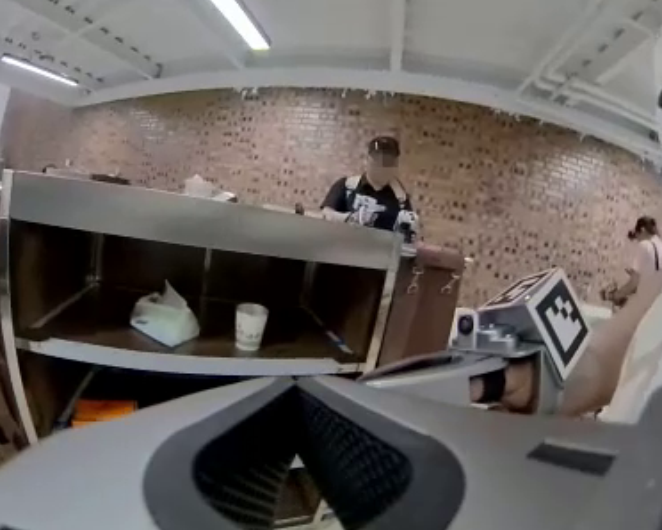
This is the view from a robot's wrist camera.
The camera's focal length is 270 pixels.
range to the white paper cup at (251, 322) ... 20.8 inches.
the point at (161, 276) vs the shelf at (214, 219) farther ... The point at (161, 276).
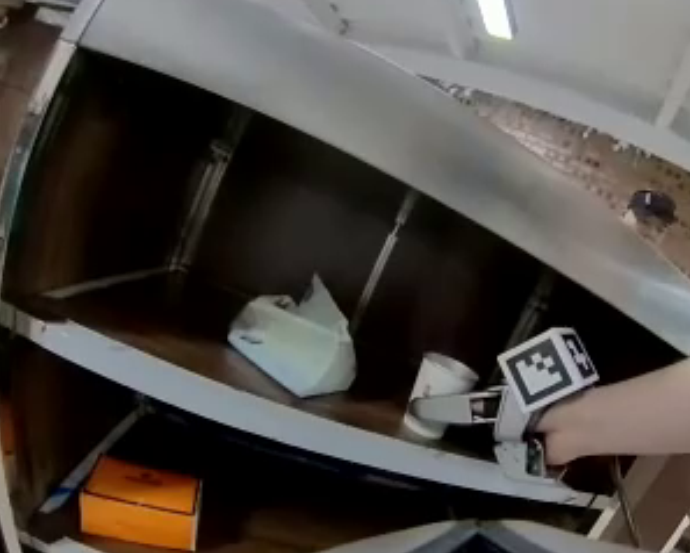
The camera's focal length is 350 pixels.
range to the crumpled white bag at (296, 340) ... 15.7 inches.
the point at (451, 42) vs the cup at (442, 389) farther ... The point at (451, 42).
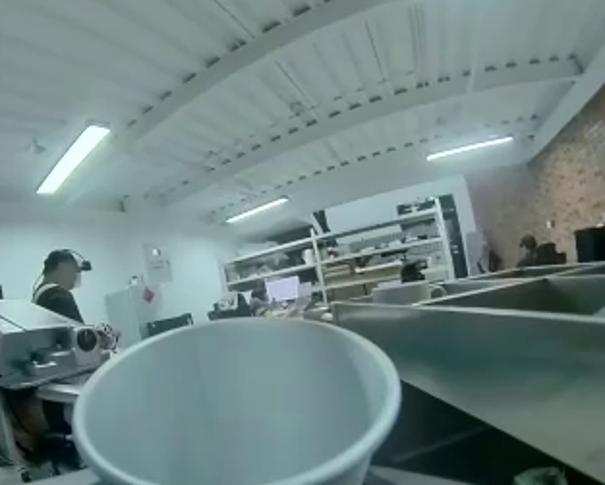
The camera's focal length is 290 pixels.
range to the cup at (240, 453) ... 3.2 inches.
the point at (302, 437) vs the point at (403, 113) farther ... The point at (403, 113).
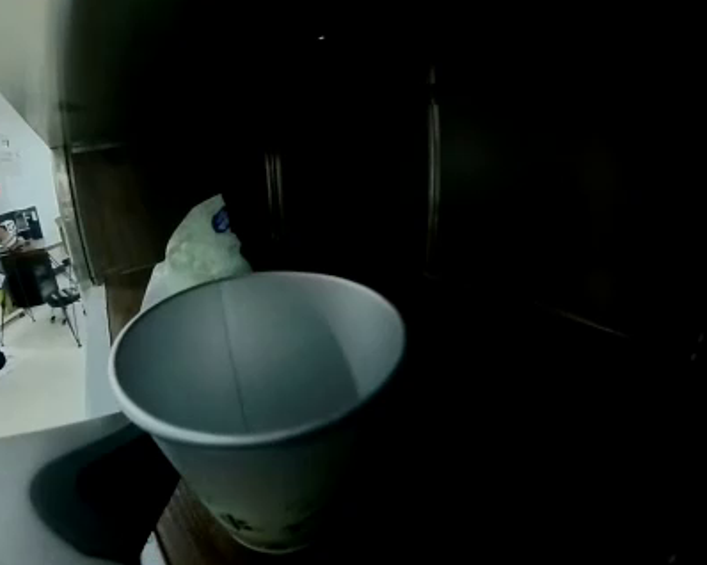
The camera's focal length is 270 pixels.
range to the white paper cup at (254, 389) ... 3.7 inches.
